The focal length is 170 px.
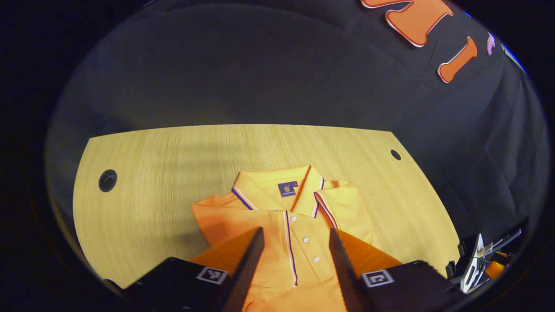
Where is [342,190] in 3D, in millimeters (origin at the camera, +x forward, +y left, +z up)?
(331, -137, -84)

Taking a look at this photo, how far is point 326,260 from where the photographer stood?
0.226 m

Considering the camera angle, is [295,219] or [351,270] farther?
[295,219]

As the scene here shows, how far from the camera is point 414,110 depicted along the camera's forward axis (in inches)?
17.52

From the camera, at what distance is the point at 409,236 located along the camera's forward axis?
271 millimetres

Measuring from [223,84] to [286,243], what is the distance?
13.63 inches

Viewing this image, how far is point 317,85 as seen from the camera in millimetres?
336

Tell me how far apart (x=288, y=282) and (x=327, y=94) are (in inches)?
17.49

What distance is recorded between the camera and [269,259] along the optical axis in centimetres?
21.3

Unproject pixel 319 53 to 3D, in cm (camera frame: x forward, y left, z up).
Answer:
(25.9, -7.2, 22.5)

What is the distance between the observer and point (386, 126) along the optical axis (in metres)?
0.541

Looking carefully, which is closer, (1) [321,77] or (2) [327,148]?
(1) [321,77]

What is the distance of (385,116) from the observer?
1.563ft

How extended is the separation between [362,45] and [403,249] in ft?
1.725

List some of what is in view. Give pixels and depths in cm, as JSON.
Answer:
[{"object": "orange polo shirt", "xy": [298, 233], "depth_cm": 25.5}, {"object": "wooden counter", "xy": [172, 159], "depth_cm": 30.6}, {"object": "small dark label", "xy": [288, 189], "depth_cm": 32.0}]

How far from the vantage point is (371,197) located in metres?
0.341

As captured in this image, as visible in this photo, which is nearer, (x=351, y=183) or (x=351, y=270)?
(x=351, y=270)

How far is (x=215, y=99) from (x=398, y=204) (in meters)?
0.531
